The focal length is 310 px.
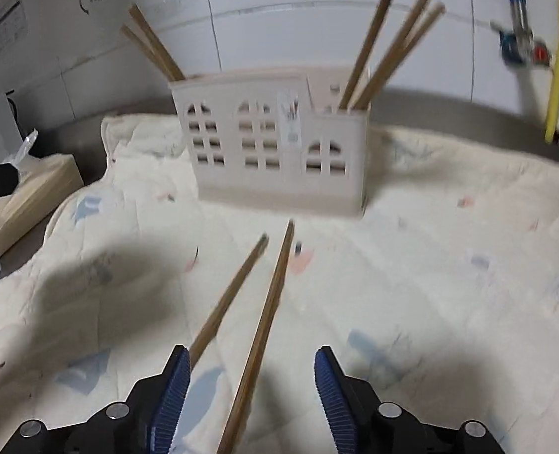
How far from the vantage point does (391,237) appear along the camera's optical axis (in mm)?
274

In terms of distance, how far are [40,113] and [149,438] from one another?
720mm

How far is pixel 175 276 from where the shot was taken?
0.821 ft

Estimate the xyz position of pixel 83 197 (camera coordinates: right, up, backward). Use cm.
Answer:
(-27.5, 5.2, -37.2)

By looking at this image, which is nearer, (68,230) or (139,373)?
(139,373)

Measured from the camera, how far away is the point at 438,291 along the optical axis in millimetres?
215

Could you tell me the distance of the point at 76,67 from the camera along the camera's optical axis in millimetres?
413

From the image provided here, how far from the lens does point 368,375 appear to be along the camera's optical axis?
0.164 m

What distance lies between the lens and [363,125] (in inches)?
9.78

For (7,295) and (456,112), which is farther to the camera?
(456,112)

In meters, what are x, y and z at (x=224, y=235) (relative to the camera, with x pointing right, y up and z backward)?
(-0.054, -0.008, -0.294)

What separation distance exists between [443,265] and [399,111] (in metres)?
0.195

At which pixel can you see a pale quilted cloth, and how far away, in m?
(424, 311), 0.200 m

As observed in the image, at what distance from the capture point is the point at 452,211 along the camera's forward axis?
0.305m

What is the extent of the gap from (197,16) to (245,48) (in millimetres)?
87

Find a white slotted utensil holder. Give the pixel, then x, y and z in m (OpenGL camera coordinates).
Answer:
[275, 147], at (-0.003, 0.074, -0.280)

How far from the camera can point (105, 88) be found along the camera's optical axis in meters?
0.433

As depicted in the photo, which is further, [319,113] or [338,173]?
[338,173]

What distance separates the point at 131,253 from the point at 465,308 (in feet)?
1.008
